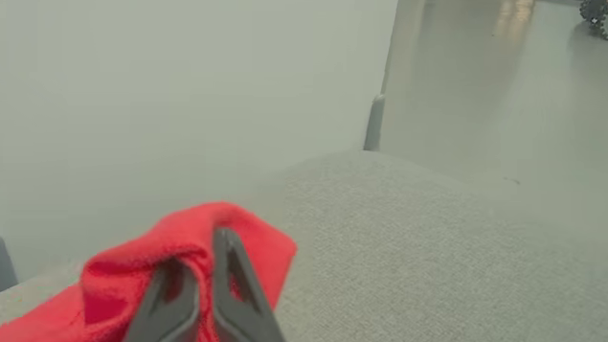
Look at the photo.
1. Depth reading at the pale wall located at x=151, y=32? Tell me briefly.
About 714 mm from the camera.
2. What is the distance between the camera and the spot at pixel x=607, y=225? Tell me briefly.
Roughly 1333 mm.
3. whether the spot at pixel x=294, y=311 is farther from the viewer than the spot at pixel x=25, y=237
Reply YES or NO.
NO
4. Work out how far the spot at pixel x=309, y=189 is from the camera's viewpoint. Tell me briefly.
Roughly 568 mm from the viewpoint.
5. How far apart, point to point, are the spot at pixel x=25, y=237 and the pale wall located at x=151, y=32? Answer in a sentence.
The distance is about 382 mm.
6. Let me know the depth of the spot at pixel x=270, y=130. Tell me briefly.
Depth: 1010 mm.
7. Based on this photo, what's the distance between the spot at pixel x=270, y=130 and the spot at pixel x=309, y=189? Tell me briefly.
461 mm or so.
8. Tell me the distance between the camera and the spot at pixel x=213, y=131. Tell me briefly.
887 mm or so.
